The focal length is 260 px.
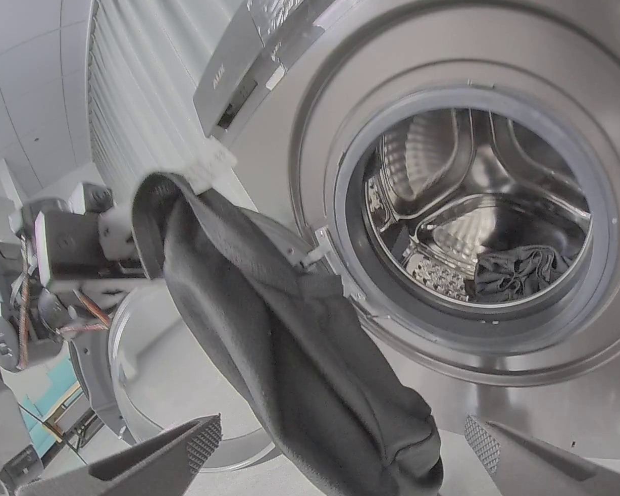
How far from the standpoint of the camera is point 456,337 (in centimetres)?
31.8

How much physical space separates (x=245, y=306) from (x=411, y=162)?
1.788 feet

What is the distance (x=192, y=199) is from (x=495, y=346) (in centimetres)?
35.9

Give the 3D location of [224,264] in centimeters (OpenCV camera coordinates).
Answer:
(-3.9, 0.7, 11.9)

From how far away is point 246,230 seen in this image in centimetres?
12.6

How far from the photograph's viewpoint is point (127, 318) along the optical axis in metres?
0.315

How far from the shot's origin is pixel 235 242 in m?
0.119

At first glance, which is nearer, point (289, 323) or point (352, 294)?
point (289, 323)

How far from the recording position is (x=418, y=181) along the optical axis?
55.6 cm

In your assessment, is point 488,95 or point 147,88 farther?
point 147,88

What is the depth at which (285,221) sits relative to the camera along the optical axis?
429 millimetres

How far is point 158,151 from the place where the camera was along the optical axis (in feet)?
5.620

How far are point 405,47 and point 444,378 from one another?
44.8 centimetres

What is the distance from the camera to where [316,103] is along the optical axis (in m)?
0.284

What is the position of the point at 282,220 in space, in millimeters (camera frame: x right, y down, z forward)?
(-44, -44, 432)

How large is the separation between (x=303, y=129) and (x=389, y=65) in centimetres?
13.2

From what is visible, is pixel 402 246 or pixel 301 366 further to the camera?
pixel 402 246

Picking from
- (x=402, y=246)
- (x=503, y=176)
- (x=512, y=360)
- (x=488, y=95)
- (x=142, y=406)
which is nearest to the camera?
(x=488, y=95)

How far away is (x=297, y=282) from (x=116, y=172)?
366.1 cm

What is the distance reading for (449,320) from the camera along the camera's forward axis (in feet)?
1.147

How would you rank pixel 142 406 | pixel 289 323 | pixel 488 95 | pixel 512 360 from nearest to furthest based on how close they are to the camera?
1. pixel 289 323
2. pixel 488 95
3. pixel 512 360
4. pixel 142 406

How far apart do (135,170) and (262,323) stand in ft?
9.298

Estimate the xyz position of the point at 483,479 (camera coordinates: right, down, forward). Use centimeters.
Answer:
(32.6, 43.4, 31.3)
